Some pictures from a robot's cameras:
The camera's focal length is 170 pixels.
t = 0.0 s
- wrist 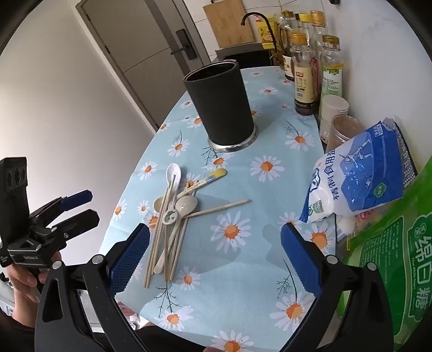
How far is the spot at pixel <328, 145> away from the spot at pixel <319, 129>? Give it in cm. Approximately 9.4 cm.
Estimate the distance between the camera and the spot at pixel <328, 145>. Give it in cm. 23.1 cm or so.
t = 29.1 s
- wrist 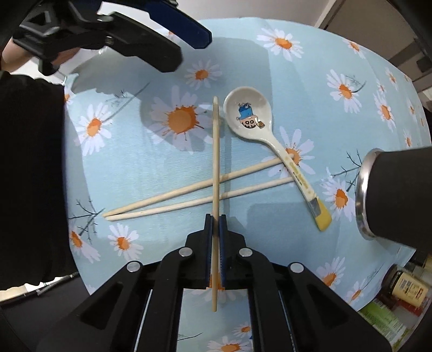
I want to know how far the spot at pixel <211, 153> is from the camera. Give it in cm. Roughly 14.1 cm from the viewpoint.
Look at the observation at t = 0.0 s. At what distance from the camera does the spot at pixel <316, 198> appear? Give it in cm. 20.4 cm from the camera.
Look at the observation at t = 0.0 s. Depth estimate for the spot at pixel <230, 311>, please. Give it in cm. Estimated at 17.8 cm.
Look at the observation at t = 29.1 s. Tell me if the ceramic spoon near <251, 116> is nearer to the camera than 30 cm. Yes.
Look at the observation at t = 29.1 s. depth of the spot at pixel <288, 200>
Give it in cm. 13.9 cm, roughly.
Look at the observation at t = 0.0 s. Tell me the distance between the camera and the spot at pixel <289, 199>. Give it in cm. 24.7 cm.
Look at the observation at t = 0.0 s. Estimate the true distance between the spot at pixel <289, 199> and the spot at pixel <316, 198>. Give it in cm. Looks like 5.0 cm.
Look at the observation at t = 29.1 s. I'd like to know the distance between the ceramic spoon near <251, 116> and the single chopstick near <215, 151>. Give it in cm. ~4.6 cm
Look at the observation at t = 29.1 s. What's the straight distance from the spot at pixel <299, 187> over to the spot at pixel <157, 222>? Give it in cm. Around 13.4 cm.
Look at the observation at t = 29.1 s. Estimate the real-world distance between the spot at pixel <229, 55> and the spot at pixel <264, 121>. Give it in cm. Close to 8.7 cm.
